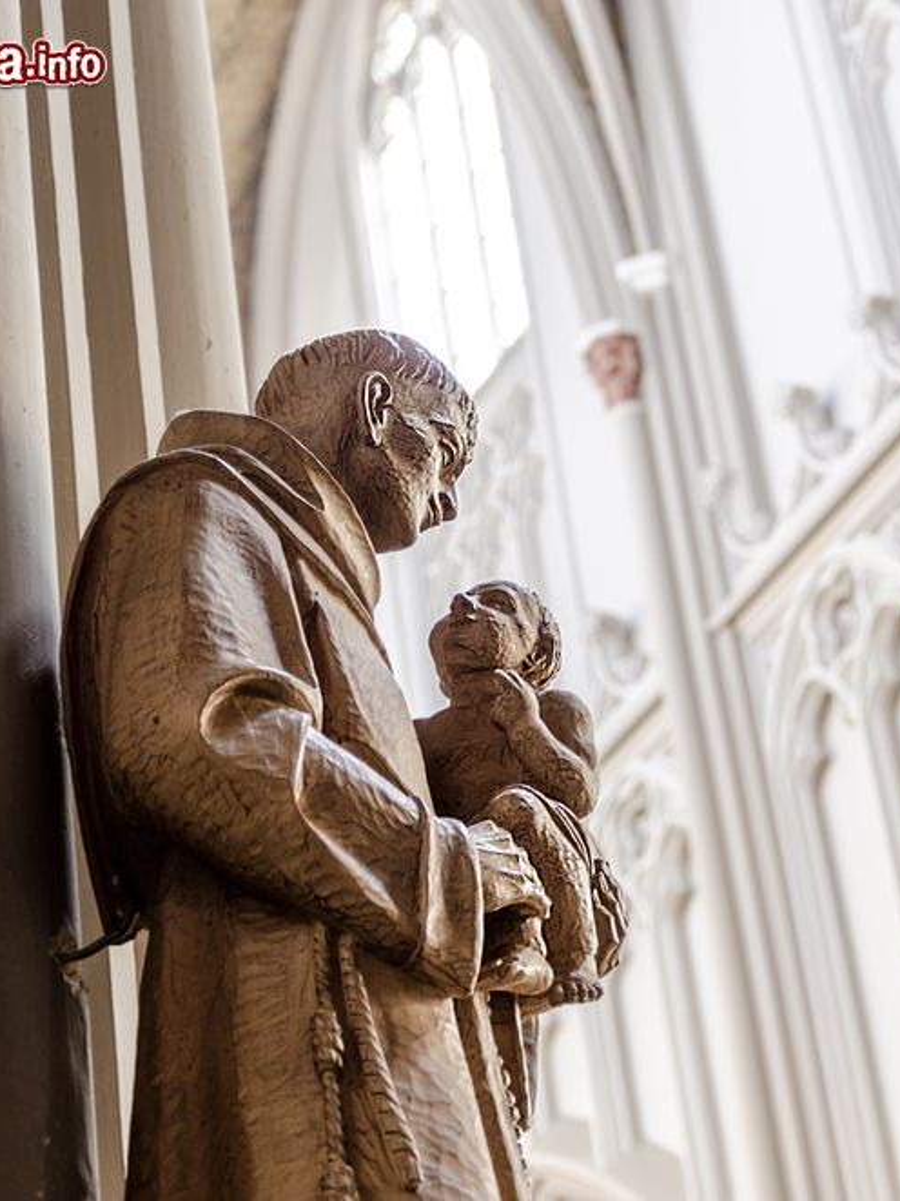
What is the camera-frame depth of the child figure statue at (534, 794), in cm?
184.3
